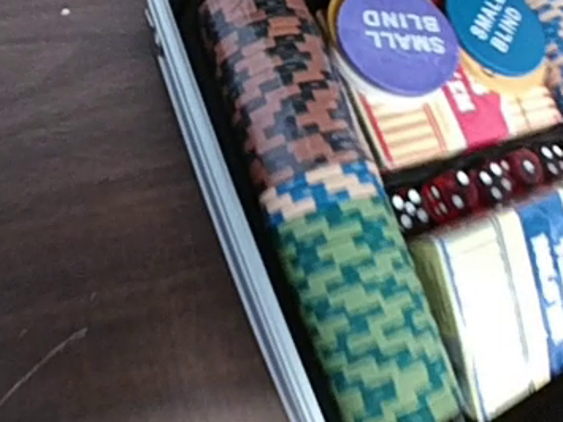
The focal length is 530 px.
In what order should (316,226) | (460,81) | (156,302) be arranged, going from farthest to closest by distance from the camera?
(460,81) → (156,302) → (316,226)

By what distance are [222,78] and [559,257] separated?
13.1 cm

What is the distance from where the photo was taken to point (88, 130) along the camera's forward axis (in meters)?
0.184

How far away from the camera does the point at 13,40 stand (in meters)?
0.187

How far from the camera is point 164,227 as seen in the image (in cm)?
18.1

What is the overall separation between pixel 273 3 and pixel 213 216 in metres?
0.074

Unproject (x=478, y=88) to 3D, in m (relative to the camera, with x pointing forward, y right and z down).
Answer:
(0.195, 0.076, -0.049)

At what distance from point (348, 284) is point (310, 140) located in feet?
0.139

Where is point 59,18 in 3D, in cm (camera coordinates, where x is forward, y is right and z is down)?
(19.3, -8.9, -7.8)

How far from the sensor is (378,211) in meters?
0.153

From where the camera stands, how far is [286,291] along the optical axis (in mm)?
157

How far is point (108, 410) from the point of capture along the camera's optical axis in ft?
0.526

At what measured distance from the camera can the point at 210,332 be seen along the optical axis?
0.175 metres

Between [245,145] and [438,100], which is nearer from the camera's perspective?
[245,145]

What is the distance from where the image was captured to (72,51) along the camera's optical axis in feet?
0.625

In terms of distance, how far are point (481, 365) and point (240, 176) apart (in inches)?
3.93

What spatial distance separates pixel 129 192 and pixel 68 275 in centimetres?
3.5

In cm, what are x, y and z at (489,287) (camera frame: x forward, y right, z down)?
(16.2, 6.7, 2.4)

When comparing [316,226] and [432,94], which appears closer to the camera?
[316,226]

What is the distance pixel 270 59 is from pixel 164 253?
0.240 feet

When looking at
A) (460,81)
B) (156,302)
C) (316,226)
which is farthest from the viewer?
(460,81)

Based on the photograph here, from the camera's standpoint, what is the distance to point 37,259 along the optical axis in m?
0.168
